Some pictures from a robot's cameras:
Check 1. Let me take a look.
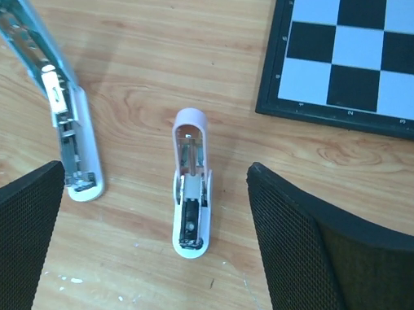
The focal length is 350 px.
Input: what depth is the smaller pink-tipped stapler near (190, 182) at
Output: about 263 mm
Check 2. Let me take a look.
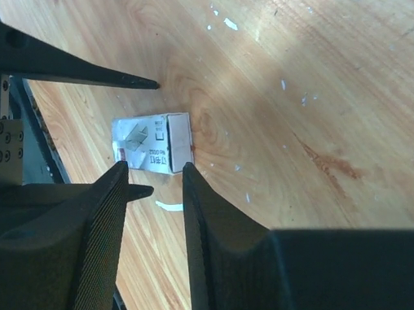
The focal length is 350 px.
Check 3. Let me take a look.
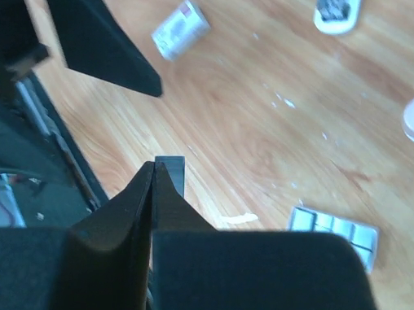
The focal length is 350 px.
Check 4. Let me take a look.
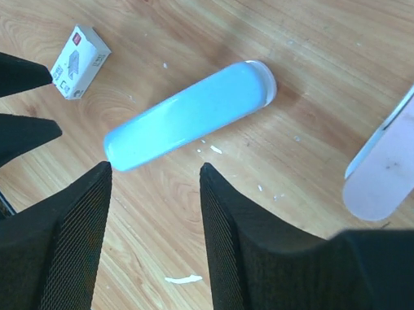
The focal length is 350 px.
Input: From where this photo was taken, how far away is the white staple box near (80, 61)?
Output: about 277 mm
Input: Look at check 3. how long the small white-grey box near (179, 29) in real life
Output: about 57 mm
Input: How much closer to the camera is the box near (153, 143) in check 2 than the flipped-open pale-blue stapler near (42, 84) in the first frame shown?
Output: 108 mm
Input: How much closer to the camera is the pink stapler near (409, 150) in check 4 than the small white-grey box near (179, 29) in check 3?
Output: 200 mm
